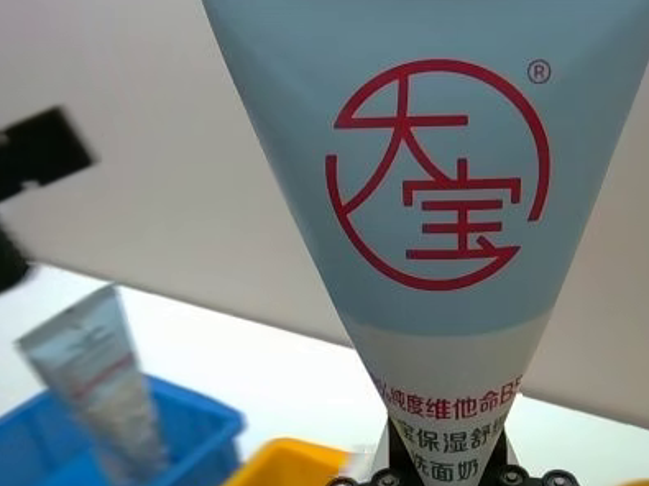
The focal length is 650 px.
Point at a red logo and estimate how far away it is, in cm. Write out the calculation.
Position in the image: (462, 255)
Endpoints: (437, 59), (437, 289)
Size in the image = 289 - 59 = 230 px
Real size ≈ 3.7 cm
Depth = focal length · real size / size in the image = 650 · 3.7 / 230 = 10.5 cm
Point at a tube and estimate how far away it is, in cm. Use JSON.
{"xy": [437, 86], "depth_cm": 9.5}
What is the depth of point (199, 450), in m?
0.442
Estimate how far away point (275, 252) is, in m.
0.644
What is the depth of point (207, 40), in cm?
54.8
